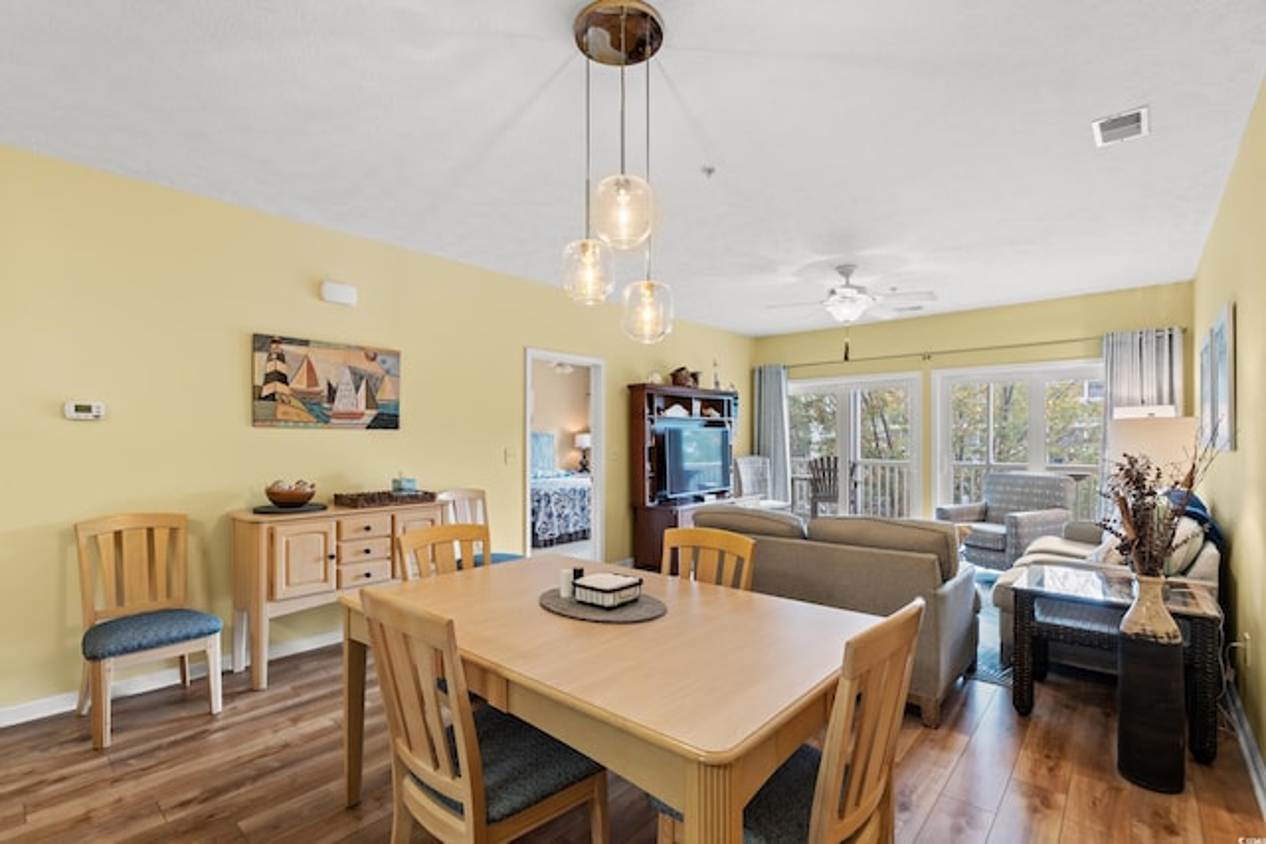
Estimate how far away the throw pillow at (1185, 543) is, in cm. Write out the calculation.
Edges: (1189, 517), (1172, 577)
Actual size ≈ 31.6 cm
Size in pixels = √((1189 - 1172)² + (577 - 517)²) = 62 px
Focal length ≈ 600 px
Depth = focal length · actual size / size in pixels = 600 · 31.6 / 62 = 305.8 cm
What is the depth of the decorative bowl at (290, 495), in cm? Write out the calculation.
Edges: (264, 493), (315, 492)
Actual size ≈ 28.7 cm
Size in pixels = √((315 - 264)² + (493 - 492)²) = 51 px
Depth = focal length · actual size / size in pixels = 600 · 28.7 / 51 = 337.6 cm
